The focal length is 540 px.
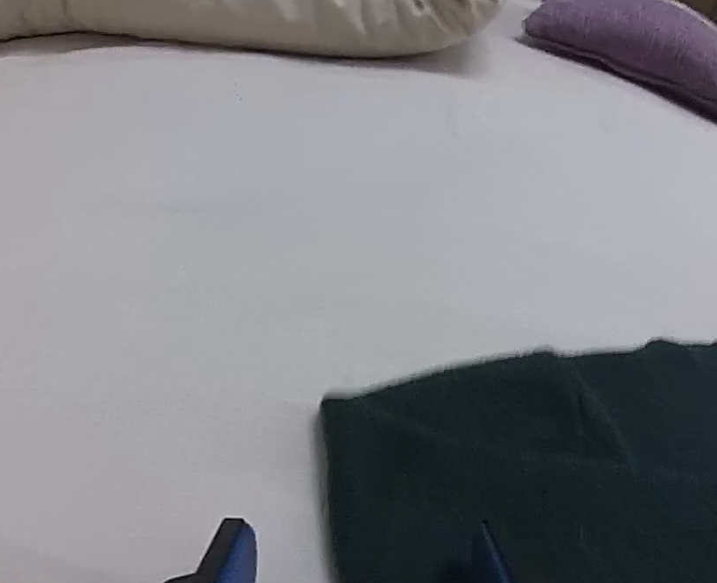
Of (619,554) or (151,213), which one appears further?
(151,213)

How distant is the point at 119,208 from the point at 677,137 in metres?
0.521

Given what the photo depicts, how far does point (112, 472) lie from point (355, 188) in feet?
0.595

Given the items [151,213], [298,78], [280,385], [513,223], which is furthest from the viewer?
[298,78]

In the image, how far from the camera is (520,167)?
0.326 metres

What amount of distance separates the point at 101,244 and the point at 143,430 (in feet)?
0.330

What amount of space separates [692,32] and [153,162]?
2.289ft

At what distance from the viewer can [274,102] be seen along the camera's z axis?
34.6cm

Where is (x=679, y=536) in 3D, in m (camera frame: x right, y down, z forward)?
(0.098, 0.069, 0.129)

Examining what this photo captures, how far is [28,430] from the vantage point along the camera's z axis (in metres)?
0.144

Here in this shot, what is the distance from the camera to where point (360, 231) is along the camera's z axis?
0.242 m

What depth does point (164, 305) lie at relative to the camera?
7.55 inches

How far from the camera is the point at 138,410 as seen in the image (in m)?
0.156

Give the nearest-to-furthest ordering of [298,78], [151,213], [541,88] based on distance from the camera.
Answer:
[151,213] → [298,78] → [541,88]

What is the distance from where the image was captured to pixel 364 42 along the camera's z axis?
0.415 metres

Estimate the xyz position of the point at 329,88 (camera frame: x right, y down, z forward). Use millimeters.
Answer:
(-21, -150, 377)

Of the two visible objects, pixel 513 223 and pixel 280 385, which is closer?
pixel 280 385

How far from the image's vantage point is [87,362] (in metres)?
0.167

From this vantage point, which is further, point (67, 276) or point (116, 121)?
point (116, 121)

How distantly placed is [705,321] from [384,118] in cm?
23.1

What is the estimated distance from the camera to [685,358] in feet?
0.642

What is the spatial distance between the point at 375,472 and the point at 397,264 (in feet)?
0.358

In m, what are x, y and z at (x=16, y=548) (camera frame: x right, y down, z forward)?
(-0.096, 0.066, 0.115)
